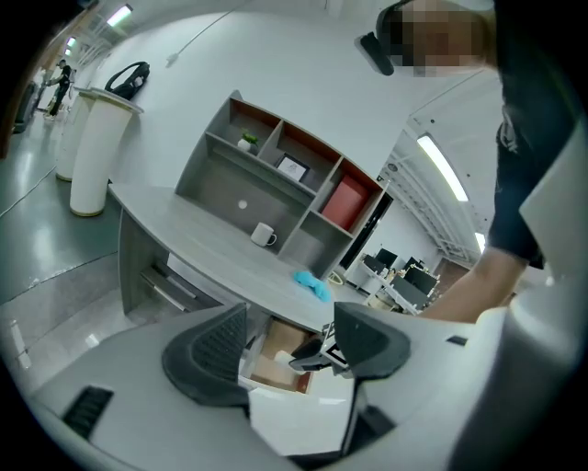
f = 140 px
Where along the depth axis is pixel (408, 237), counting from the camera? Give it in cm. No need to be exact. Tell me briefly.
Seen from the camera, pixel (408, 237) lies at a depth of 347 centimetres.
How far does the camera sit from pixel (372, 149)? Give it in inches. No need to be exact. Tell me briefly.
Seen from the camera, pixel (372, 149) lies at a depth of 27 inches.
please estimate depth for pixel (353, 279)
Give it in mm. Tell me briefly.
The z-distance from the camera to pixel (353, 279) is 3774 millimetres.
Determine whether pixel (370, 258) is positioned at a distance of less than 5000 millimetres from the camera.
yep
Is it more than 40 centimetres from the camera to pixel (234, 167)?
yep
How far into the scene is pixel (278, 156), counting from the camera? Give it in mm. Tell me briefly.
Looking through the camera, pixel (278, 156) is about 676 millimetres away.
